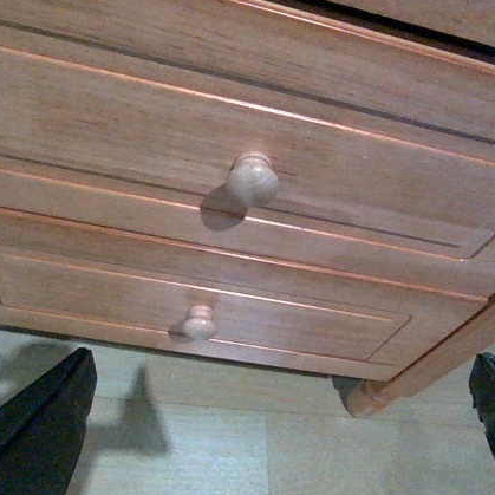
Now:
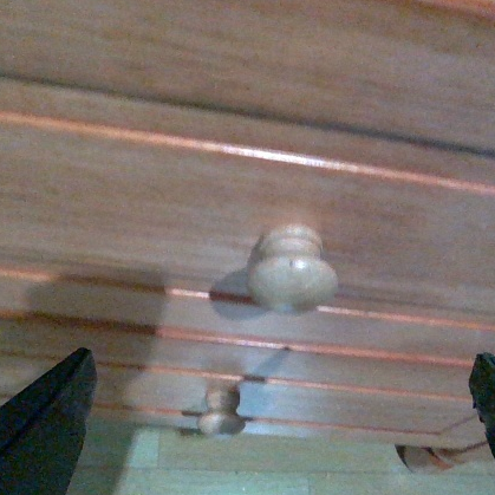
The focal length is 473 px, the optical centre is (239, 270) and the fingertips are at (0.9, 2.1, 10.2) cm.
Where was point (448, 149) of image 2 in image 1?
[338, 105]
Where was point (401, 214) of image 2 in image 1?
[317, 147]
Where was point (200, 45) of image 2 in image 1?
[208, 38]
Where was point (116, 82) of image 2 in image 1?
[163, 54]
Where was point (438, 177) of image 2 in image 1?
[335, 123]
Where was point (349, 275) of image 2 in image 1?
[289, 193]
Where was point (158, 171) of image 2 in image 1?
[179, 110]
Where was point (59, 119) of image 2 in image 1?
[129, 75]
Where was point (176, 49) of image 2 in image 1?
[197, 39]
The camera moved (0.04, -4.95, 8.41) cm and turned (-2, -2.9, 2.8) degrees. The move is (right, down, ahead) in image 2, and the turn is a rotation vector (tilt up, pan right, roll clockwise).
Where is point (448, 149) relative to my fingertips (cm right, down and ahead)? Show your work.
Match in image 1: (338, 105)
Lens distortion: small
Without the rotation = (338, 105) rotated by (2, 2.9, -2.8) degrees = (356, 79)
Parallax in x = 356 - 448 = -92 px
Pixels from centre = 356 - 239 = 117 px
Depth = (focal length * move right - pixels from centre * move ahead) / parallax = (473 * 0.04 - 117 * 8.41) / (-92) = (18.92 - 983.97) / (-92) = -965.05 / (-92) = 10.5 cm
Right of the camera = (x - centre x) * depth / focal length = (448 - 239) * 10.5 / 473 = 4.6 cm
Down from the camera = (y - centre y) * depth / focal length = (149 - 270) * 10.5 / 473 = -2.7 cm
Offset = (right, down, depth) - fingertips = (4.6, -2.7, 10.5) - (0.9, 2.1, 10.2) = (3.7, -4.8, 0.3) cm
Between the fingers? no
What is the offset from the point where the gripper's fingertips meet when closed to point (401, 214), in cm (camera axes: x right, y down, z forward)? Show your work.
Match in image 1: (317, 147)
Lens distortion: small
Without the rotation = (317, 147) rotated by (2, 2.9, -2.8) degrees = (336, 124)
Parallax in y = 124 - 214 = -90 px
Pixels from centre = 124 - 270 = -146 px
Depth = (focal length * move down - pixels from centre * move ahead) / parallax = (473 * (-4.95) - (-146) * 8.41) / (-90) = (-2341.35 - (-1227.86)) / (-90) = -1113.49 / (-90) = 12.4 cm
Right of the camera = (x - centre x) * depth / focal length = (401 - 239) * 12.4 / 473 = 4.2 cm
Down from the camera = (y - centre y) * depth / focal length = (214 - 270) * 12.4 / 473 = -1.5 cm
Offset = (right, down, depth) - fingertips = (4.2, -1.5, 12.4) - (0.9, 2.1, 10.2) = (3.3, -3.6, 2.2) cm
Between the fingers? no
